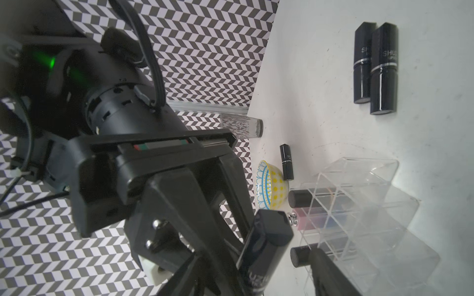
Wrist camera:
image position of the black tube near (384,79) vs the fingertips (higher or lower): Higher
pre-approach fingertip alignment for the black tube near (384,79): Right 11.7 centimetres; up 8.1 centimetres
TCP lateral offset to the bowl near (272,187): Right 4.4 centimetres
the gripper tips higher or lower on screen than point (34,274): Higher
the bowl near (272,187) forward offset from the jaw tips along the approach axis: 22.6 centimetres
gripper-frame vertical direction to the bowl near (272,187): Down
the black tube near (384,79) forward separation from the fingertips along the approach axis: 9.9 centimetres
